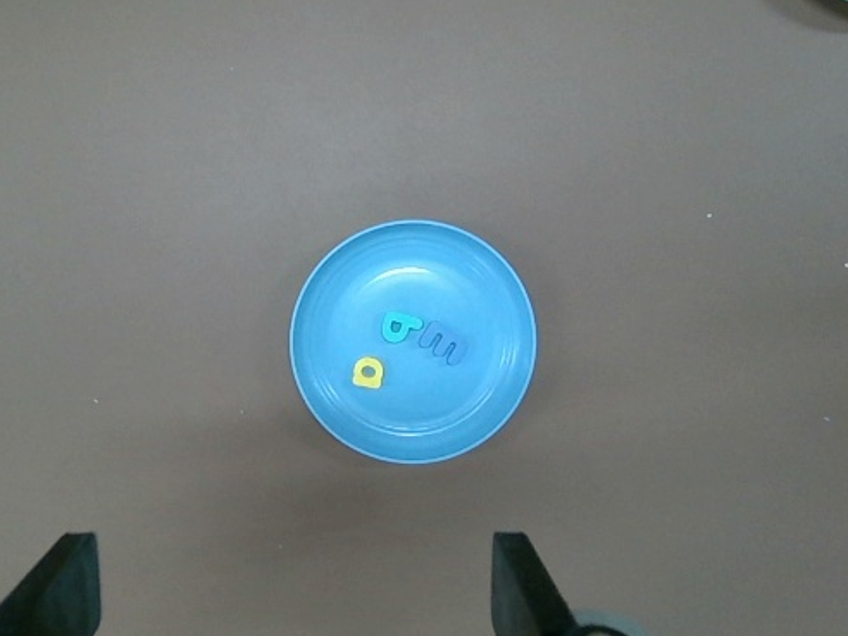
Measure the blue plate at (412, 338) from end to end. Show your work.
True span ≈ 19.6 cm
Edges: (290, 342), (535, 342)
Span in pixels = 535 - 290 = 245 px
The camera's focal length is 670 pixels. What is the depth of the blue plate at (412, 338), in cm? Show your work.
Distance = focal length · true span / span in pixels = 670 · 19.6 / 245 = 53.6 cm
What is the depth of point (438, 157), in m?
0.553
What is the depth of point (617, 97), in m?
0.545
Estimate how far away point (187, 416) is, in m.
0.574
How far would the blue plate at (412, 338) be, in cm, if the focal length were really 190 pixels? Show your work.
Distance = focal length · true span / span in pixels = 190 · 19.6 / 245 = 15.2 cm
